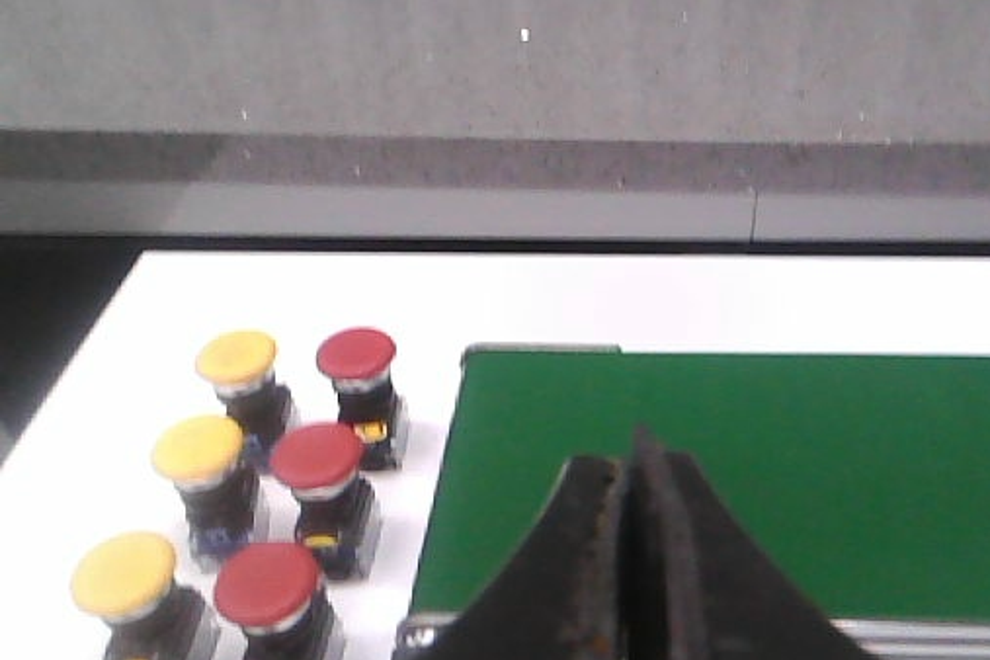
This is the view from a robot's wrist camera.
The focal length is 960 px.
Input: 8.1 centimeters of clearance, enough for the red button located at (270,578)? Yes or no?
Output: Yes.
